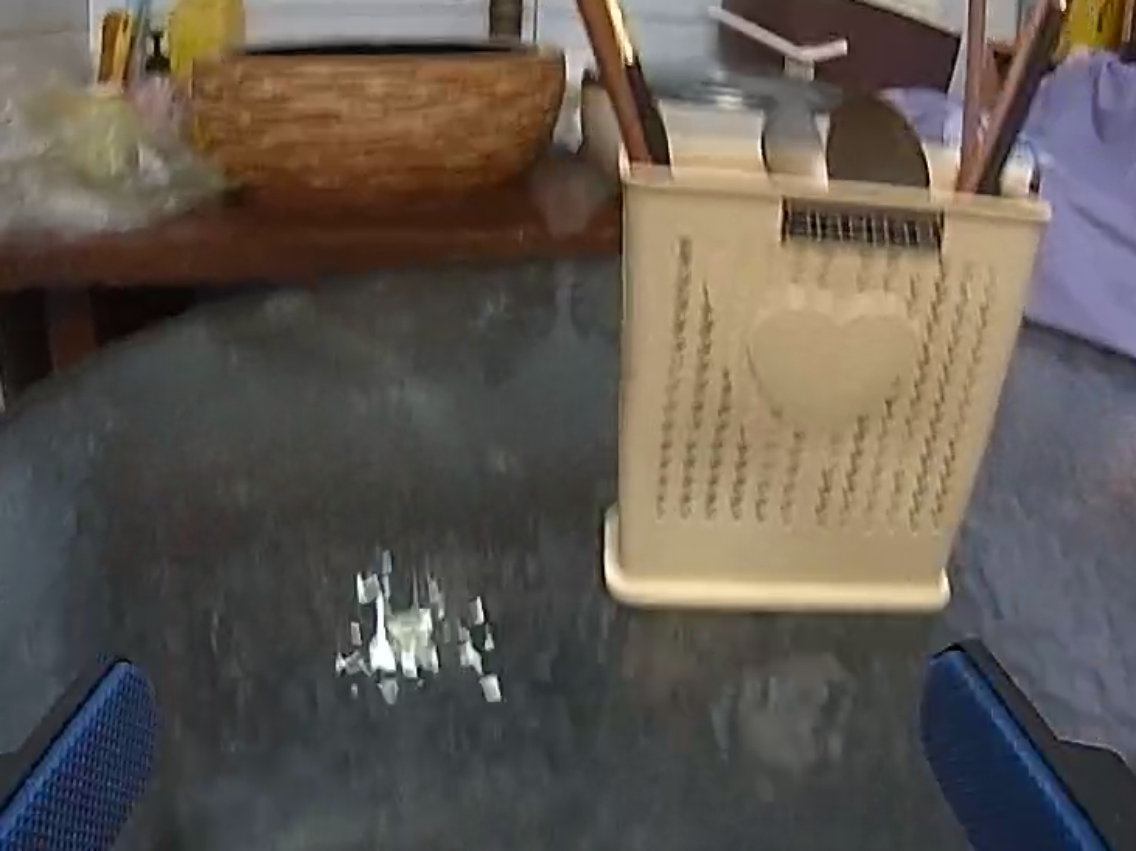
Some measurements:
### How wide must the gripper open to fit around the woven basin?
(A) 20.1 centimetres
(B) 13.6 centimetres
B

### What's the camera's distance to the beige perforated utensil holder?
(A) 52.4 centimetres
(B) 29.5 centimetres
B

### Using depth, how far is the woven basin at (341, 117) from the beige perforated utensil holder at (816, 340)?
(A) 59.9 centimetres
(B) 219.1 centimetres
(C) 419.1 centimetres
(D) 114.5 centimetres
A

